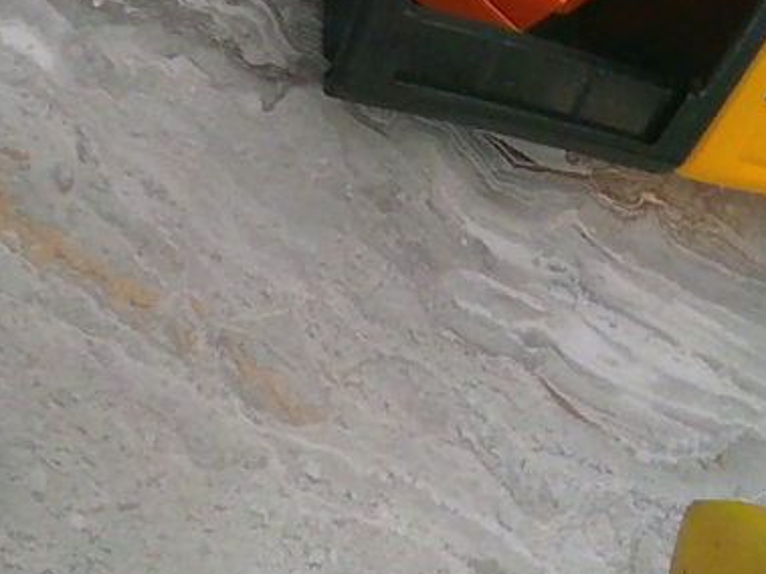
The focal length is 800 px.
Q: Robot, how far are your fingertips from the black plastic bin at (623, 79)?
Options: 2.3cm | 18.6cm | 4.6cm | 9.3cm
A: 18.6cm
